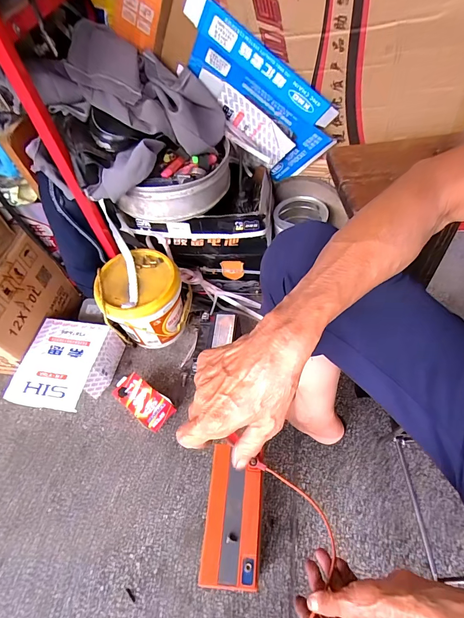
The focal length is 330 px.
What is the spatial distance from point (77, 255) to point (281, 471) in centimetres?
60.3

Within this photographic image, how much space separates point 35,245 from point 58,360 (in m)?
0.25

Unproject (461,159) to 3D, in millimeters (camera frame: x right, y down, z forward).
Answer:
(192, -121, 278)

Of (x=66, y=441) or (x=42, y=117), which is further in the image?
(x=66, y=441)

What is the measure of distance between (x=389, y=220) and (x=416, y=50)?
37.1cm

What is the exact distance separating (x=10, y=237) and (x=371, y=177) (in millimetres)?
662

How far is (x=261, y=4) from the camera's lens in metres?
0.50

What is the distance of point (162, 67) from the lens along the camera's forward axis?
0.63 m

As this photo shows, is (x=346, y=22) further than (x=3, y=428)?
No

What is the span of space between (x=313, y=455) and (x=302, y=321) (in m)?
0.47

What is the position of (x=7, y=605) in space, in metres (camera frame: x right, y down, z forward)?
(-0.374, 0.501, 0.520)

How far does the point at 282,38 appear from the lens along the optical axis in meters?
0.53

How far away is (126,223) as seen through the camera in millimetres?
754

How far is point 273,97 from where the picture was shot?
0.61 meters

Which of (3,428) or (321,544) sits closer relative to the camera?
(321,544)

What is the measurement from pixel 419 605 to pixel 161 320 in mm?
606

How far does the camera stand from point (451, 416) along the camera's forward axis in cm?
33.6

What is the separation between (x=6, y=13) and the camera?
1.609ft

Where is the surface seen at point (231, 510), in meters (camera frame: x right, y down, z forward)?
(0.000, 0.286, 0.432)

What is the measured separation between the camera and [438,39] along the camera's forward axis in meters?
0.47

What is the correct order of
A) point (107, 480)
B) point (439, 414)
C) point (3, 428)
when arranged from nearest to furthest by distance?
point (439, 414)
point (107, 480)
point (3, 428)

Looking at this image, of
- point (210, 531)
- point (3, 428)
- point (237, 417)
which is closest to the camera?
point (237, 417)

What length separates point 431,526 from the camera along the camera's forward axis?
1.715 ft
